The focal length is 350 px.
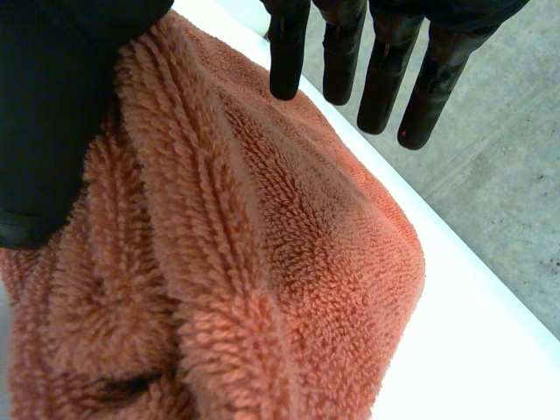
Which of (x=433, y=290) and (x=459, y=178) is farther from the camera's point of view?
(x=459, y=178)

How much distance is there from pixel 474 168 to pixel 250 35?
0.540 metres

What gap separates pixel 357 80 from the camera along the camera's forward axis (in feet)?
2.389

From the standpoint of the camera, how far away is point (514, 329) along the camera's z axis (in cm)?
38.3

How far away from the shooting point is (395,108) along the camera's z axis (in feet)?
2.225

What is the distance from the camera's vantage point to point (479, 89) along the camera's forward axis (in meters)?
0.591

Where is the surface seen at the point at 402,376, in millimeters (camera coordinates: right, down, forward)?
(65, 88, 177)

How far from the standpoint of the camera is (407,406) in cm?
16.0

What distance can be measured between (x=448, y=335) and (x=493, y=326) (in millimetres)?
124

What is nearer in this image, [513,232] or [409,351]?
[409,351]

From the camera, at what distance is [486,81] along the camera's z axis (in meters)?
0.585

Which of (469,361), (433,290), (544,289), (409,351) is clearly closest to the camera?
(409,351)

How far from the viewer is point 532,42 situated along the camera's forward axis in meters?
0.547

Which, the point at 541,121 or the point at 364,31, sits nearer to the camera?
the point at 541,121

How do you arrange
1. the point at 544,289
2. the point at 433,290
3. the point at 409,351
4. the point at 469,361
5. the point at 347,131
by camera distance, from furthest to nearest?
the point at 347,131 > the point at 544,289 > the point at 433,290 > the point at 469,361 > the point at 409,351

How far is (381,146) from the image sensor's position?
0.693 meters

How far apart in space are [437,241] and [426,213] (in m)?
0.121

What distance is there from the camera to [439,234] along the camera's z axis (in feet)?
1.644

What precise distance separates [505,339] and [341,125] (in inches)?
17.55

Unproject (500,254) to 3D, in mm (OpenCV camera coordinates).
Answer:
(369, 78, 564)

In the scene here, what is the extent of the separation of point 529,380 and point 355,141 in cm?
44.5

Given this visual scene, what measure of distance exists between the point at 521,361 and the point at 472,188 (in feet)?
1.135

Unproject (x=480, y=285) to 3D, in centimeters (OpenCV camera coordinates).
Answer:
(25.8, 10.0, 43.4)
